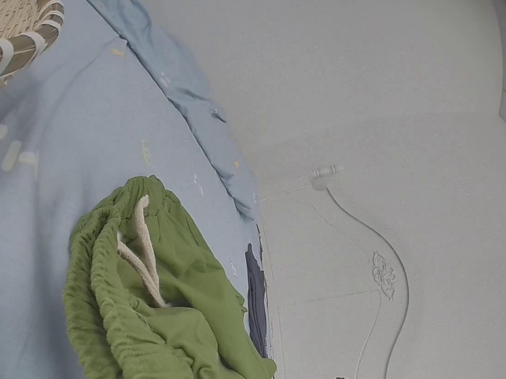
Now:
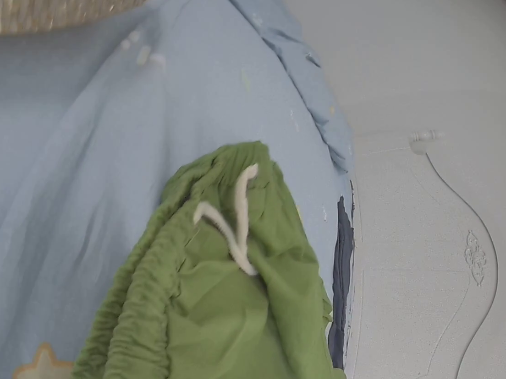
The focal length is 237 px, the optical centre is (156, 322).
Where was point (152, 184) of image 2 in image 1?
[25, 329]
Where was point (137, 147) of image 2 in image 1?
[1, 286]
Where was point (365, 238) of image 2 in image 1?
[275, 275]
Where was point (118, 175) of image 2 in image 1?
out of view
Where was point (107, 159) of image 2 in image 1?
out of view
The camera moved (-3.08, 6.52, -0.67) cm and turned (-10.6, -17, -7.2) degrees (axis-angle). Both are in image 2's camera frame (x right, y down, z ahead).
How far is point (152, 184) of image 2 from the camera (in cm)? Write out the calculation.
Same point in image 1: (25, 329)
Lens distortion: too large to triangulate
Depth by eye: about 14.6 cm
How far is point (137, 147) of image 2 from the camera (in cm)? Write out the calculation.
Same point in image 1: (1, 286)
Lens distortion: too large to triangulate
Depth by eye: about 13.5 cm
